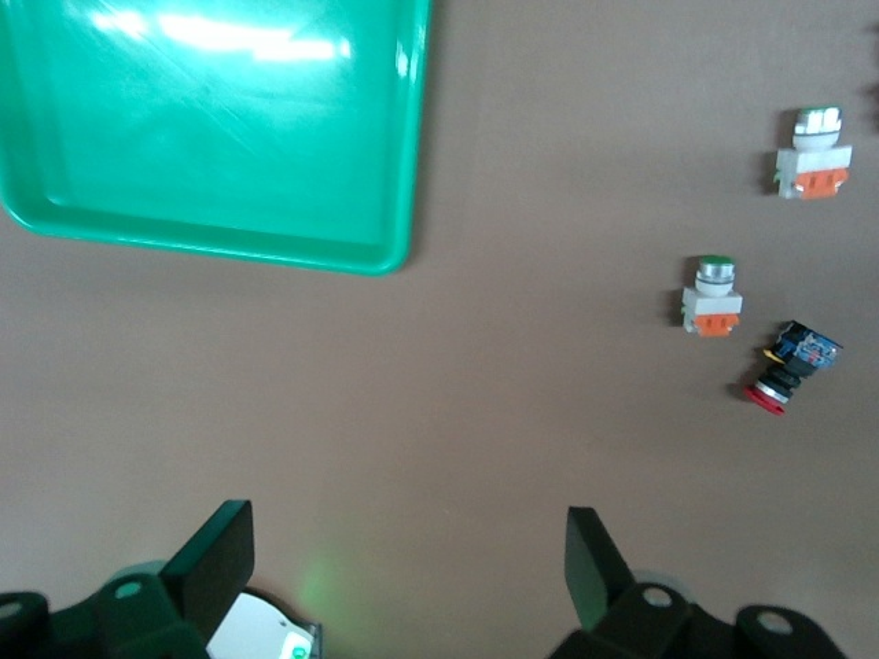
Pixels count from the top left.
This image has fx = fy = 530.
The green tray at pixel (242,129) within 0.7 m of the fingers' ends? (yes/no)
Yes
